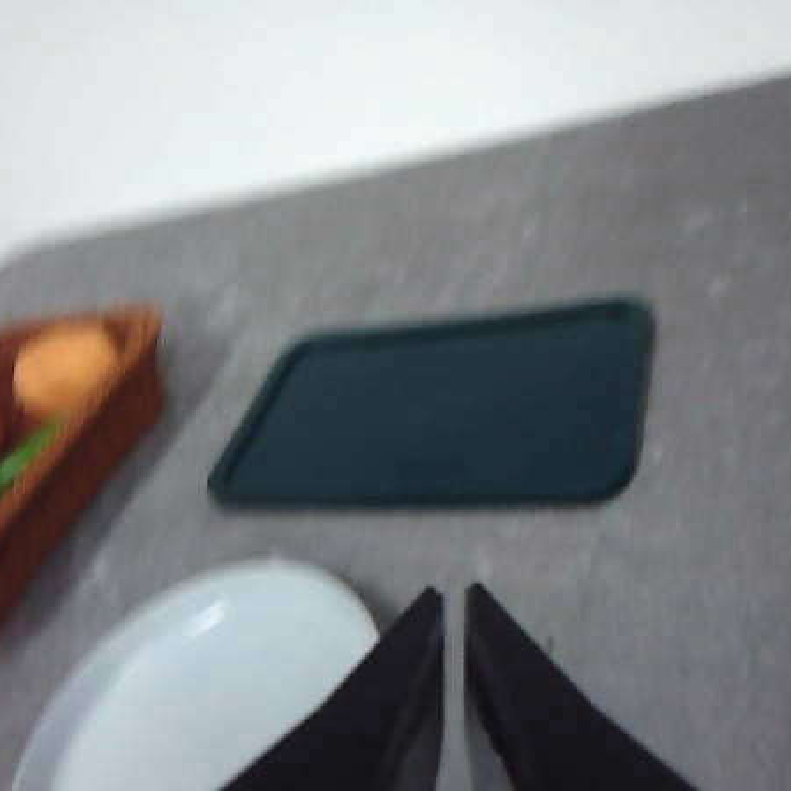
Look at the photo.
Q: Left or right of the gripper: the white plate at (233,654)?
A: Left.
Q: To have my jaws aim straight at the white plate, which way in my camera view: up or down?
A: Down.
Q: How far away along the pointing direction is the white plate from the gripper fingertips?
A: 228mm.
